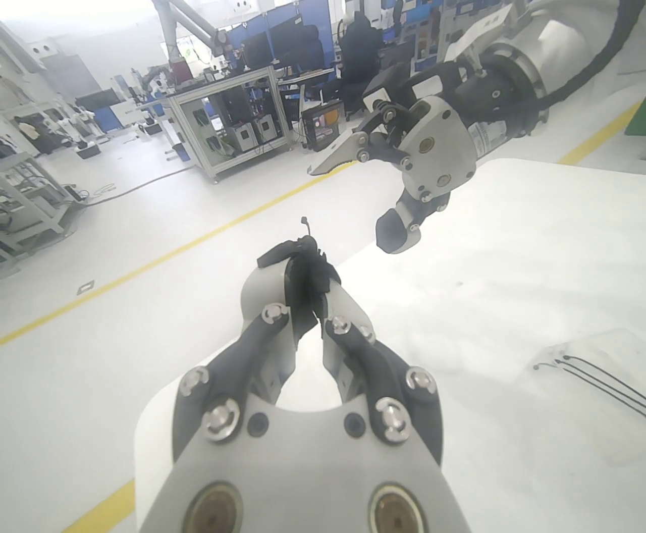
What's the distance to point <61, 520> from the camera position? Round it.
=> About 80 cm.
Could you estimate how far point <48, 237> is from the camera? Round it.
=> About 273 cm.
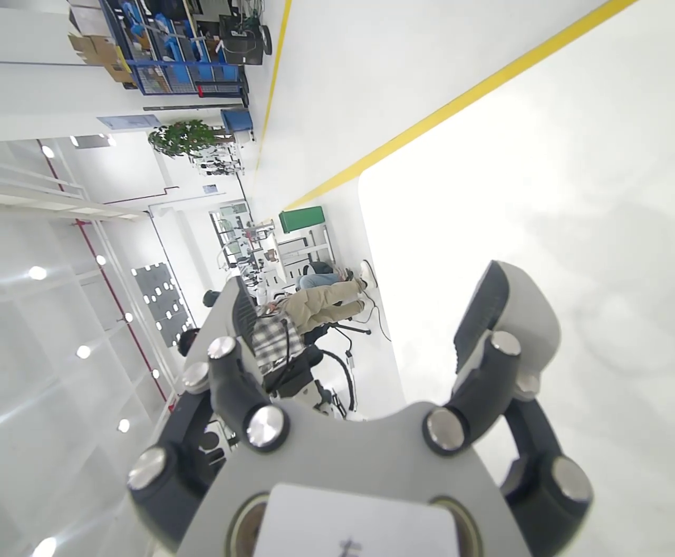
What's the distance to point <626, 508> from the camera position? Round it.
=> About 21 cm.
Could you estimate how far point <129, 38> is from the camera? Round it.
=> About 341 cm.
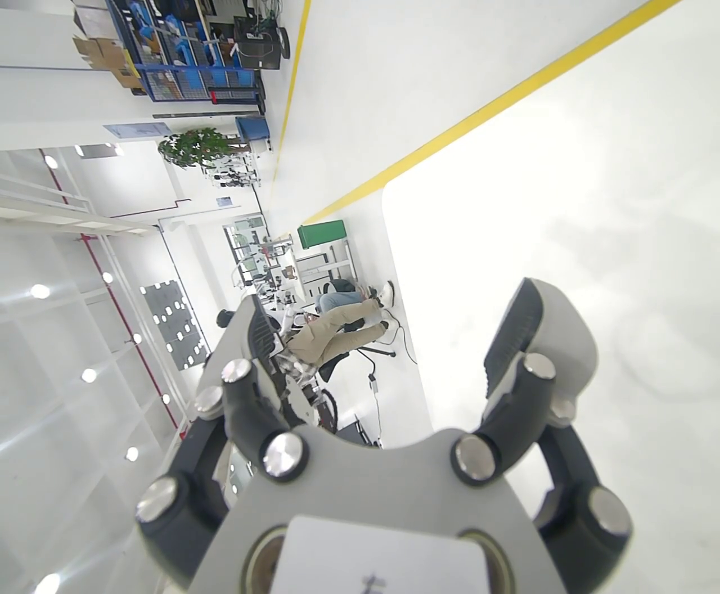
What's the distance to point <161, 278> from the camera position? Round it.
=> About 599 cm.
Could you estimate how far point <179, 388> is from the camera? Round it.
=> About 619 cm.
